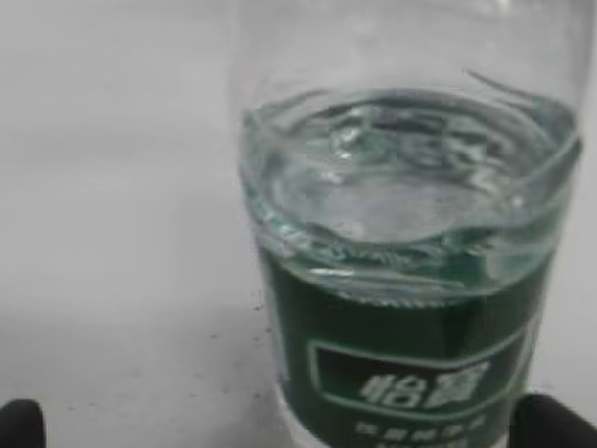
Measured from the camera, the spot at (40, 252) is 22 cm away.
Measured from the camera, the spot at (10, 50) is 31 cm away.
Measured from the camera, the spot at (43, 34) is 32 cm away.
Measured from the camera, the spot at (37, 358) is 19 cm away.
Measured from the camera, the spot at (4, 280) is 21 cm away.
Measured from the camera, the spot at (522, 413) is 11 cm away.
